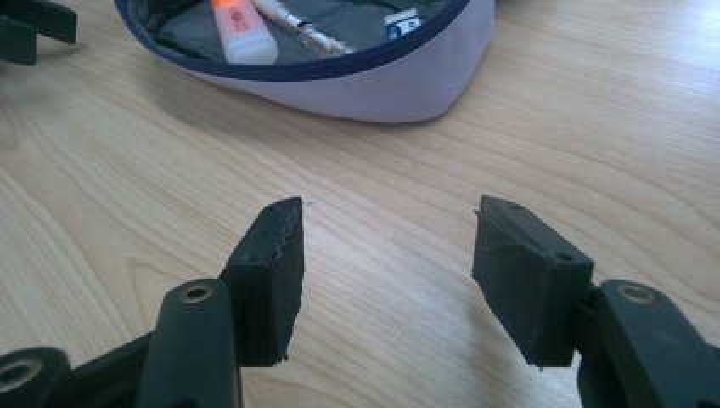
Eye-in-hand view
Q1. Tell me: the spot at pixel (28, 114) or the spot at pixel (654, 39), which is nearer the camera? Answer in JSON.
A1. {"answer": "spot at pixel (654, 39)"}

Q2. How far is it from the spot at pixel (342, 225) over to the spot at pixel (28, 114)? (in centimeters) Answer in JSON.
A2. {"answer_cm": 23.6}

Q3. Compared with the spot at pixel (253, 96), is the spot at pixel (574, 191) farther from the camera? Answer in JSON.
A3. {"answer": false}

